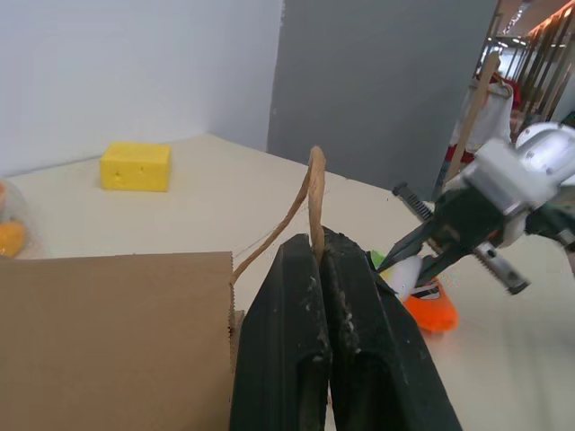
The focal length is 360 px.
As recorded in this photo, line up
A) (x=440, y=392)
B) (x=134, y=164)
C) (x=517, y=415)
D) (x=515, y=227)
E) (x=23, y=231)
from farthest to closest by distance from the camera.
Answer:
(x=134, y=164), (x=23, y=231), (x=517, y=415), (x=515, y=227), (x=440, y=392)

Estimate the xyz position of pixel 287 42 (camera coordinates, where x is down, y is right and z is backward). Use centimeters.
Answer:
(-45.2, -0.1, -91.3)

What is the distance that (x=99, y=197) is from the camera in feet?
1.633

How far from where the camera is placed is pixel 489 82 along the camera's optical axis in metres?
1.203

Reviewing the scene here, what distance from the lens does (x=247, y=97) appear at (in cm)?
89.2

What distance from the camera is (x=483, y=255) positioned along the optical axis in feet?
0.791

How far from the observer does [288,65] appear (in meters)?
0.935

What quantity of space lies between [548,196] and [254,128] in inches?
32.71

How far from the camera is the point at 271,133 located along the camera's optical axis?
101.4cm

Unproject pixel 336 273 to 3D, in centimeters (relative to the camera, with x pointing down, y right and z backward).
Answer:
(1.1, 0.9, -6.9)

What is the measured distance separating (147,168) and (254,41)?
49.6cm

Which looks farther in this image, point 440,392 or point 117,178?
point 117,178

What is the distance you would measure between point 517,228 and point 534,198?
3.6 centimetres

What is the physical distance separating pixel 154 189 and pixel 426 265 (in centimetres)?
41.5

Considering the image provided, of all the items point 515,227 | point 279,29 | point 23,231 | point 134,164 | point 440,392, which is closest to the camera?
point 440,392

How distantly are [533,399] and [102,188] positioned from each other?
0.567 metres

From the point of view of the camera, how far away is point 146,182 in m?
0.526

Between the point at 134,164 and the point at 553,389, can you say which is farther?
the point at 134,164

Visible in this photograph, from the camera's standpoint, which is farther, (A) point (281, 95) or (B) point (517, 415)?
(A) point (281, 95)

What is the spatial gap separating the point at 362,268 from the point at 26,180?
0.600 metres

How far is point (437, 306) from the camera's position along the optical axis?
1.146 feet

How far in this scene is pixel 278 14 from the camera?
2.858 feet

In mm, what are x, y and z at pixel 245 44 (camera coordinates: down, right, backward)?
(-405, -100, -826)
